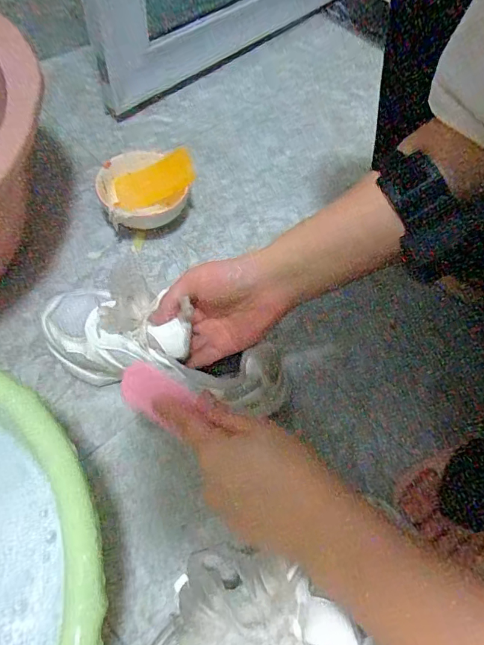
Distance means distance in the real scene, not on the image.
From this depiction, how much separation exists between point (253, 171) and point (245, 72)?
0.828 feet

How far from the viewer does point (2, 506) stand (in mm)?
320

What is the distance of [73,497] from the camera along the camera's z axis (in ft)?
0.945

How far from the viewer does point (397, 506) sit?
0.258 meters

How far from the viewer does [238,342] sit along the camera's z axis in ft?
1.194

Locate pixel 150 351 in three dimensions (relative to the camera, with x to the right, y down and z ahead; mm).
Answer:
(-77, 24, 359)

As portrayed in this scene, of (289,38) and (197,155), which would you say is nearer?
(197,155)

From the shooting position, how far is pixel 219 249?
54.1 cm

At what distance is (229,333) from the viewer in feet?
1.199

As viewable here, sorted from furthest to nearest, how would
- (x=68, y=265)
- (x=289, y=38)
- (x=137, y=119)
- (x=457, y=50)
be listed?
(x=289, y=38), (x=137, y=119), (x=68, y=265), (x=457, y=50)

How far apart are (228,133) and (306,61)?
257 millimetres

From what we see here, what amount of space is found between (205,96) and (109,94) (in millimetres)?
153

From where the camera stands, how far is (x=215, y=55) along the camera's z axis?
0.712 meters

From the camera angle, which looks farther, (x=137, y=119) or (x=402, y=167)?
(x=137, y=119)

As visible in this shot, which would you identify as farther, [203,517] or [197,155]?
[197,155]

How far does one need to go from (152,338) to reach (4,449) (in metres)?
0.142

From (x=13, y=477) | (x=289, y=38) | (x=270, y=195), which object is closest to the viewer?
(x=13, y=477)

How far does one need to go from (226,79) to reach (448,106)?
55.1cm

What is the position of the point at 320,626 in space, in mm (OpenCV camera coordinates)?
(49, 187, 265)

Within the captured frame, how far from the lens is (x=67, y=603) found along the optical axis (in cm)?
25.6

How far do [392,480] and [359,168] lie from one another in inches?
19.04

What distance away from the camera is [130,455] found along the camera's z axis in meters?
0.413

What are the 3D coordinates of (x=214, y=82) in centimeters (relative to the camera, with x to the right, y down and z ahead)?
(-4.7, -41.2, 72.1)
